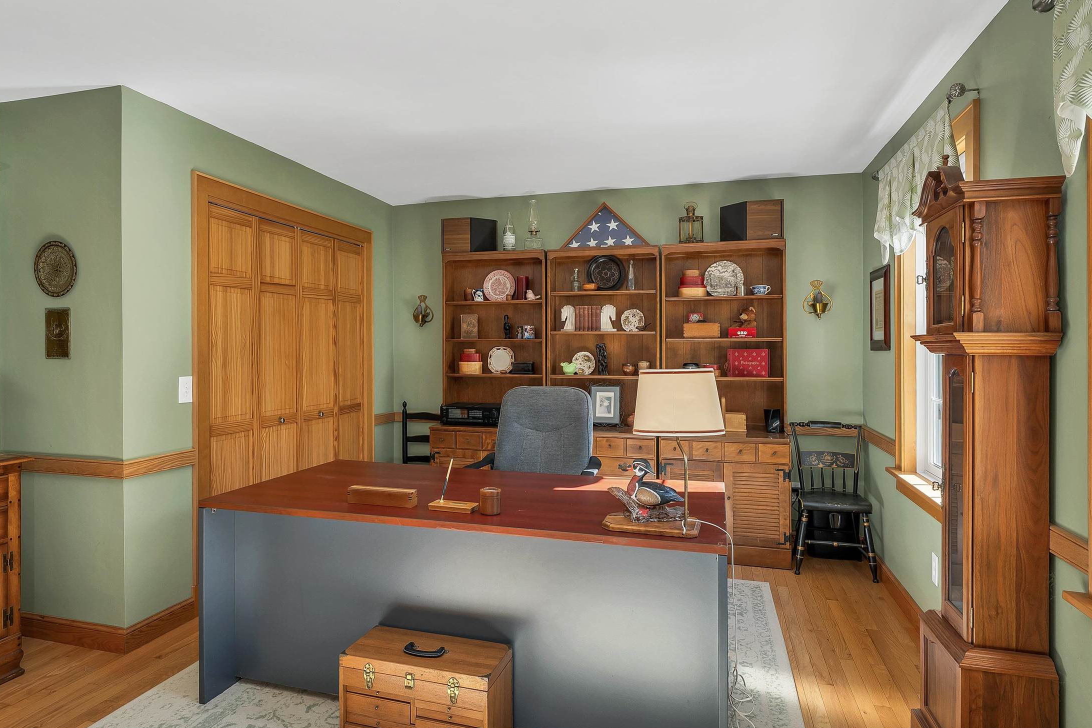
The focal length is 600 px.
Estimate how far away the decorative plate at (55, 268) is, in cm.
268.2
